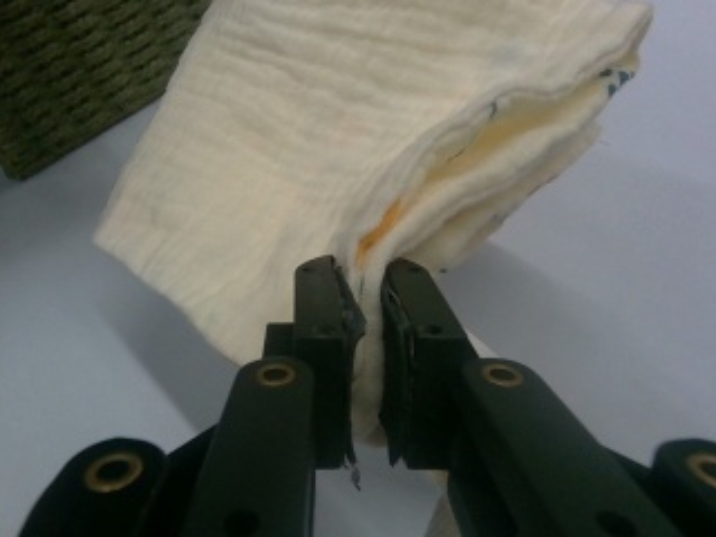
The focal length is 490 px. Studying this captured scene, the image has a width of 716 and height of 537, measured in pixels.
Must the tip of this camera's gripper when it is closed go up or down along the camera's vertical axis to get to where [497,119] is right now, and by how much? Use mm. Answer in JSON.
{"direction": "up", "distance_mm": 42}

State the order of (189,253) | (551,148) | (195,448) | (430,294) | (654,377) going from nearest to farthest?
(195,448), (430,294), (551,148), (189,253), (654,377)

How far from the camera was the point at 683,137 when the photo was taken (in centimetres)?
25.8

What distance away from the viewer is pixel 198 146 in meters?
0.17

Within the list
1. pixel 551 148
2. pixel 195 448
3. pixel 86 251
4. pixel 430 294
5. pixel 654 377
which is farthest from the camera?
pixel 86 251

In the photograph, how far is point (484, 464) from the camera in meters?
0.06

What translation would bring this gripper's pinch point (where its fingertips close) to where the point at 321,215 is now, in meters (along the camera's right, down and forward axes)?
(-0.009, -0.021, 0.025)

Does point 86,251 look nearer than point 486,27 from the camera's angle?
No

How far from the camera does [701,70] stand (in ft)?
0.93

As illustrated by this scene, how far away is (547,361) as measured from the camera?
19.9cm

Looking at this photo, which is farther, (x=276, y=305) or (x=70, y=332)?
(x=70, y=332)

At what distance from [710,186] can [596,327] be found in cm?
9.7

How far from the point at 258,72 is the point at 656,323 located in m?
0.18

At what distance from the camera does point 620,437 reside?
181mm

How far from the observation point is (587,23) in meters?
0.12

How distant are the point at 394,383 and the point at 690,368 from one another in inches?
6.34

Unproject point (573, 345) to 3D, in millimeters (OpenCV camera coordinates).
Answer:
(86, 31, 202)

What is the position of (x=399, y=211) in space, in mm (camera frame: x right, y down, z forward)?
(9, -13, 115)

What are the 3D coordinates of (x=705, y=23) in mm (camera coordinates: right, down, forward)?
(204, -145, 305)

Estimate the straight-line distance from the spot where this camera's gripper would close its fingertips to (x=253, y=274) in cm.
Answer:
3.9

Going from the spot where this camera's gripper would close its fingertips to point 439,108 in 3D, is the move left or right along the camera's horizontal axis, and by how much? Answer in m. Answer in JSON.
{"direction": "right", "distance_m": 0.024}

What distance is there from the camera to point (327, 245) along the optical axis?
128 millimetres

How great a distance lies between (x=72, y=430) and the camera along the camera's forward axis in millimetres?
202

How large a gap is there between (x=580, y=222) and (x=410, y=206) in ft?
0.50

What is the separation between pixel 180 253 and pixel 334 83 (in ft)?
0.25

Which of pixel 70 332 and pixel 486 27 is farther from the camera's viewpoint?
pixel 70 332

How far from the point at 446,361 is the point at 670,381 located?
154mm
